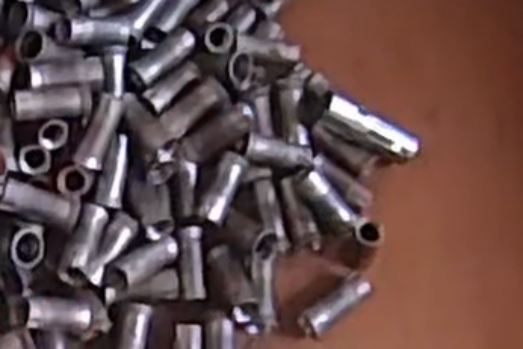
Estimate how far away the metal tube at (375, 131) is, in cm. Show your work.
Edges: (325, 106), (416, 156)
Physical size ≈ 3.6 cm
Size in pixels = √((416 - 325)² + (156 - 106)²) = 104 px
Focal length ≈ 1070 px
Distance from the camera = focal length × physical size / size in pixels = 1070 × 3.6 / 104 = 37.0 cm
